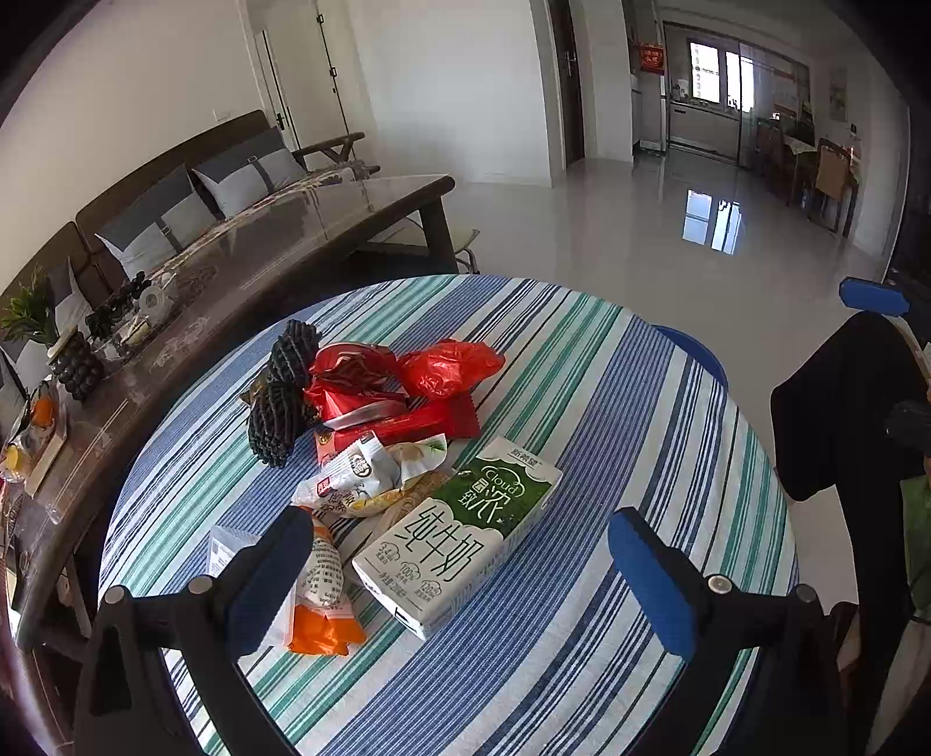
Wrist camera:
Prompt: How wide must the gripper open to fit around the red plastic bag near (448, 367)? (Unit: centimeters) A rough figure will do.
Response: From the image, the width of the red plastic bag near (448, 367) is estimated at 4 centimeters.

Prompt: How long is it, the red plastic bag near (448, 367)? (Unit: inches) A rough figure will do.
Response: The longest measurement of the red plastic bag near (448, 367) is around 3 inches.

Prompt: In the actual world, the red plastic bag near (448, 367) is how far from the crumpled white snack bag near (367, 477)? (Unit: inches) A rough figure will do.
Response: The actual distance between the red plastic bag near (448, 367) and the crumpled white snack bag near (367, 477) is close to 3 inches.

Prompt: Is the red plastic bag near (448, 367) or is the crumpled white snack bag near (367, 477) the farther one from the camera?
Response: For the red plastic bag near (448, 367) versus the crumpled white snack bag near (367, 477), the deeper object is the red plastic bag.

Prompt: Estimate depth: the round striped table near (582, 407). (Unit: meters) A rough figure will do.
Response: From the viewpoint of this photo, the round striped table near (582, 407) is 0.27 meters away.

